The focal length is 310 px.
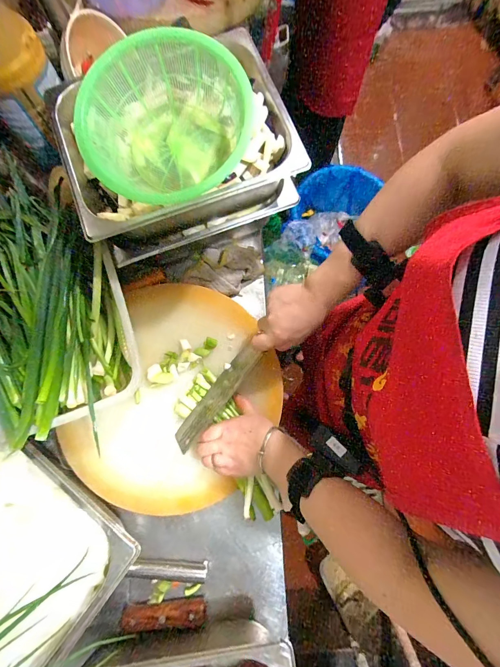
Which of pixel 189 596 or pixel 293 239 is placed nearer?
pixel 189 596

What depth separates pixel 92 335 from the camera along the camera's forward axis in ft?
1.537

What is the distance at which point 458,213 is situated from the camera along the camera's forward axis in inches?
9.85

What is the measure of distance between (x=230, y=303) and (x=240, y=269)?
6.9 cm

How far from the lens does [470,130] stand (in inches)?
11.80

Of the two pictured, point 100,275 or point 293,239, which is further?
point 293,239

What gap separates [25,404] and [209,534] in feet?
1.118

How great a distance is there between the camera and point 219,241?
23.33 inches

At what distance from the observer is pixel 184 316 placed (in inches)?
21.09

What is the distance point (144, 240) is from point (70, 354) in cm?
21.1

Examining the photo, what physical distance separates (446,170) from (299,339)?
0.794ft

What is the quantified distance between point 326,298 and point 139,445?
0.359 metres

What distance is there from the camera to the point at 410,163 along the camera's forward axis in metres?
0.339

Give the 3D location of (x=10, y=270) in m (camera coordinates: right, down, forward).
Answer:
(-0.352, -0.093, 0.462)

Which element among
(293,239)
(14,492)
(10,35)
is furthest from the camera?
(293,239)

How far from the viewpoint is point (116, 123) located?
438 millimetres

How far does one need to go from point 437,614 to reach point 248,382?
33.3 cm

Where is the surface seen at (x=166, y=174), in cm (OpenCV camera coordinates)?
(-11.9, -22.6, 44.8)

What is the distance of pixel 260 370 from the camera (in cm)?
51.6

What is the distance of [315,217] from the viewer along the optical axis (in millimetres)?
1317

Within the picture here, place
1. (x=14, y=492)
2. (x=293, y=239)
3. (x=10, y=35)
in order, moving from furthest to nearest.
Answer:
(x=293, y=239), (x=10, y=35), (x=14, y=492)

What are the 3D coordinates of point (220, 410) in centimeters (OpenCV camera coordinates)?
(-4.5, 11.8, 48.2)

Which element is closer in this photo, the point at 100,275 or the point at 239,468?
the point at 239,468
